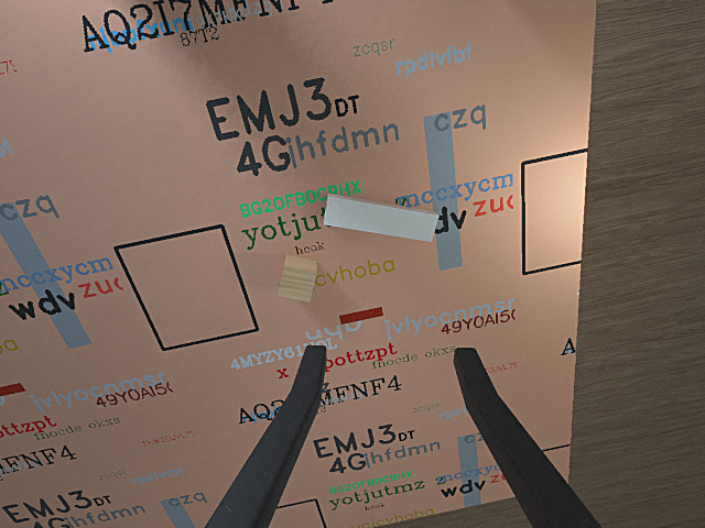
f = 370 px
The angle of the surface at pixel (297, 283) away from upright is 90°.
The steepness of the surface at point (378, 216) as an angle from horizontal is 0°.
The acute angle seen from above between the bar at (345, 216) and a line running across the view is 11°.
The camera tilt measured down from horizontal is 67°.
